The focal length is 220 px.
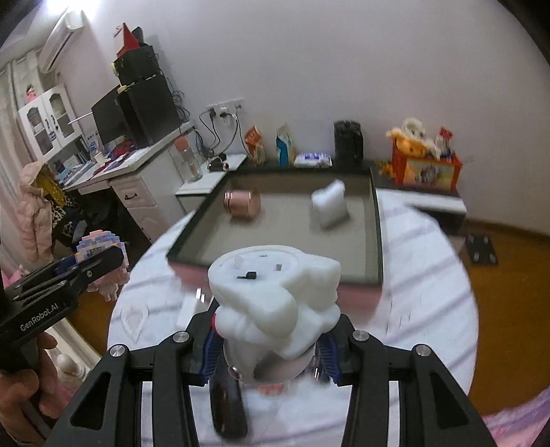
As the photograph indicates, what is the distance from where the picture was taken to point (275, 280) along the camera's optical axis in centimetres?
7.9

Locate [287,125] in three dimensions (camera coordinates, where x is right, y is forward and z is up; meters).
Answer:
(0.068, 1.108, 0.526)

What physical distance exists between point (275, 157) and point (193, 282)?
42.59 inches

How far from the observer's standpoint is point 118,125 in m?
1.160

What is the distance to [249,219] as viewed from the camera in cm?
39.1

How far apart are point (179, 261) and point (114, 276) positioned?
0.126 meters

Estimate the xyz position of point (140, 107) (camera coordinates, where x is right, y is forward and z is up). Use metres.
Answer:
(-0.685, 0.871, 0.615)

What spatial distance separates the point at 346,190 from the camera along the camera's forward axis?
1.276 ft

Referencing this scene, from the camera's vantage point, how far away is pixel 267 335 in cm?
7.0

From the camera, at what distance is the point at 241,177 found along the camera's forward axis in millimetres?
439

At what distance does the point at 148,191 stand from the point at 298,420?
3.615ft

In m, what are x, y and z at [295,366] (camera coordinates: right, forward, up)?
(0.009, 0.083, -0.063)

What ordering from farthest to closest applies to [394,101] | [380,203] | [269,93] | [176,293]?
[269,93] → [394,101] → [380,203] → [176,293]

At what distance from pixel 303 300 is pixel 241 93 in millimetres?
1227

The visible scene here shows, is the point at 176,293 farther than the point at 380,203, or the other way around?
the point at 380,203

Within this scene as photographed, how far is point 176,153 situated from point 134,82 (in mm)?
499

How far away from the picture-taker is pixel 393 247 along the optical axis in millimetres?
290

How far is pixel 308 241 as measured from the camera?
32.9cm

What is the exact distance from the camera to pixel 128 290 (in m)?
0.317

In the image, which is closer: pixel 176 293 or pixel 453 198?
pixel 176 293

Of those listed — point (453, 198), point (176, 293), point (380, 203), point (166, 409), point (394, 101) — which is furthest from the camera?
point (394, 101)

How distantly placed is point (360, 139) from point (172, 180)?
985mm

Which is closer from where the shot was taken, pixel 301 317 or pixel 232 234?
pixel 301 317
